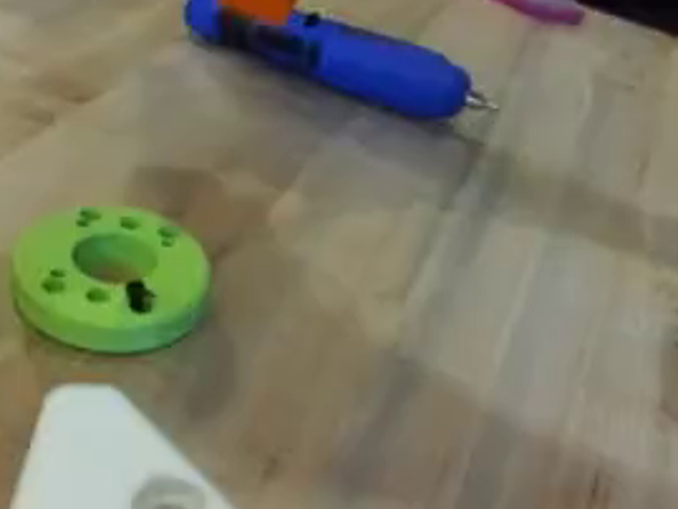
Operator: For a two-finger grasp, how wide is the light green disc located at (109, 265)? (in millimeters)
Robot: about 87 mm
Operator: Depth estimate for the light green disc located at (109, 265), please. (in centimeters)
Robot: about 43.6 cm
